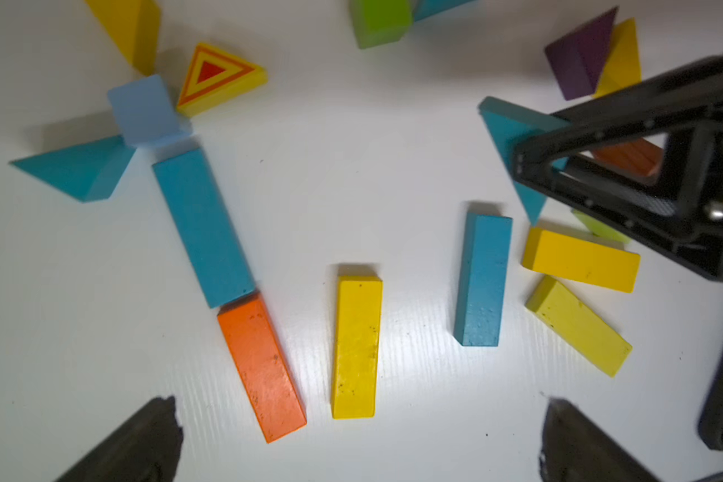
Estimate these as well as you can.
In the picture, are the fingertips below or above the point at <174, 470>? above
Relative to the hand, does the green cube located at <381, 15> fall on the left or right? right
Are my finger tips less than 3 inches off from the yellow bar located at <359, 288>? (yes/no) no
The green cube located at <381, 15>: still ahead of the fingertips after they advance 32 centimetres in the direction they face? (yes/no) no
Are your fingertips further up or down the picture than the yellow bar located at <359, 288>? down
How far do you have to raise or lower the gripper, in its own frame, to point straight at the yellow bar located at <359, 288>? 2.8 inches down
